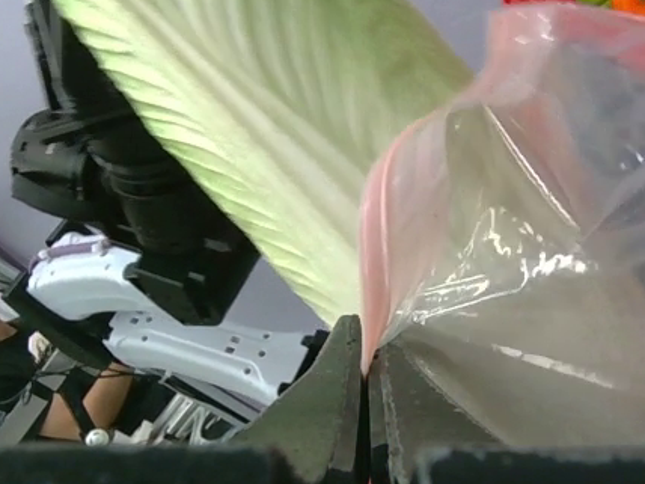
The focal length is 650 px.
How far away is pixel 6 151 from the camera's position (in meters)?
0.792

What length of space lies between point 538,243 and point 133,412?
1.575m

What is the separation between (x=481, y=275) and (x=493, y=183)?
22 millimetres

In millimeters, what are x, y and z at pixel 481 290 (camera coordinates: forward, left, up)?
(142, -35, -11)

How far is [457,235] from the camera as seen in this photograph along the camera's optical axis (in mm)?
146

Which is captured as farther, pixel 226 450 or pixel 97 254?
pixel 97 254

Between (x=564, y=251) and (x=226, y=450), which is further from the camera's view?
(x=564, y=251)

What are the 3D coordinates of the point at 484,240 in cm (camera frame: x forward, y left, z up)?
(14.6, -3.7, 0.0)

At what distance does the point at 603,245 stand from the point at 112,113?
0.705 ft

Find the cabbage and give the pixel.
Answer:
[252, 58]

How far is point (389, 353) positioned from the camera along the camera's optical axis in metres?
0.117

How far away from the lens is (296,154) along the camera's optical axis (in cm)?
16.3

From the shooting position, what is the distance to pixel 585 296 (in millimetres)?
143

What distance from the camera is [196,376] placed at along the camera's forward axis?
0.573 m

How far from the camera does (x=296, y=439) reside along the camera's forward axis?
80mm

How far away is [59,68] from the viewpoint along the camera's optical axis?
0.274 metres

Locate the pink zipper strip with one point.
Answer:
(377, 237)

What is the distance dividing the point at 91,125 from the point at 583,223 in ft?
0.721

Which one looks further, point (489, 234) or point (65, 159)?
point (65, 159)
